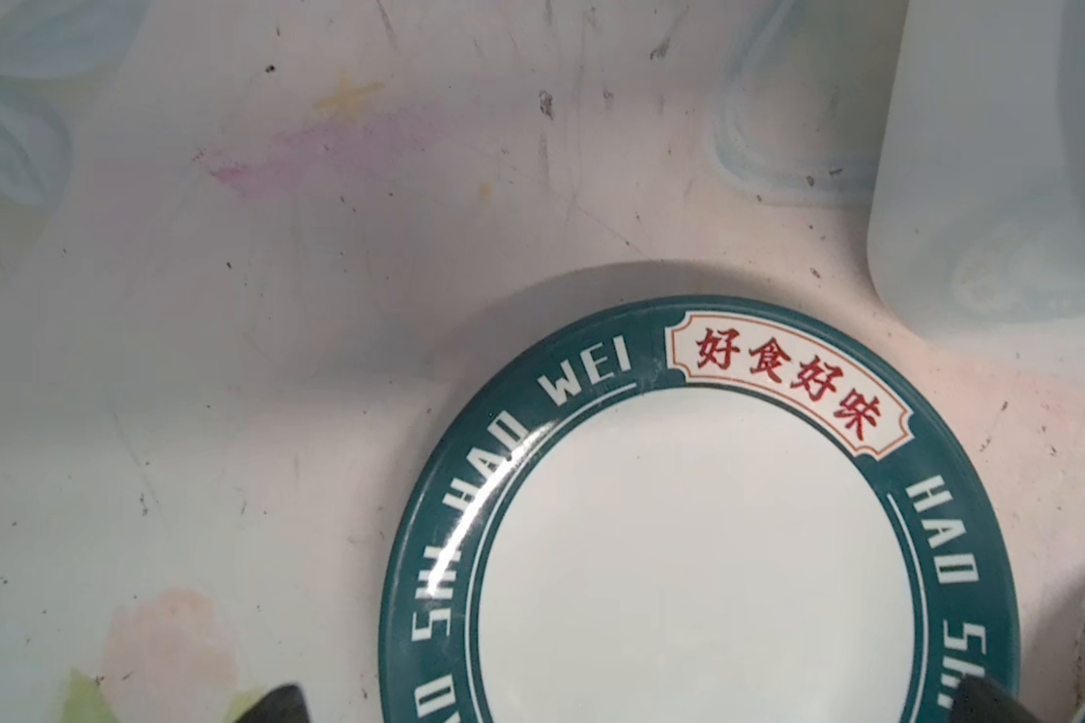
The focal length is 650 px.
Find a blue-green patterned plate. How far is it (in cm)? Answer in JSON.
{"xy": [698, 601], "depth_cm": 19.6}
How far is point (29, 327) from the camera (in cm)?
20.5
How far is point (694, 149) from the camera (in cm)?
21.7
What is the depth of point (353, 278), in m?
0.209
